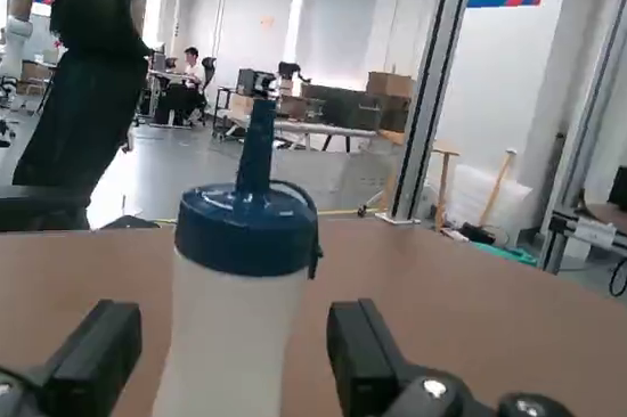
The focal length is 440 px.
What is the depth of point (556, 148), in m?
3.294
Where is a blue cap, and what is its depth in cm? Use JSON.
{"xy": [245, 227], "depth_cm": 14.7}
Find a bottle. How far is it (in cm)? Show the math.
Position in the image: (229, 348)
Edge pixels: (175, 264), (305, 283)
Span in the image = √((305 - 175)² + (283 - 264)²) = 131 px
Real span ≈ 4.9 cm
Depth = focal length × real span / span in the image = 440 × 4.9 / 131 = 16.5 cm
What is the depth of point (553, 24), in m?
2.982
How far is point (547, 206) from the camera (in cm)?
340.7
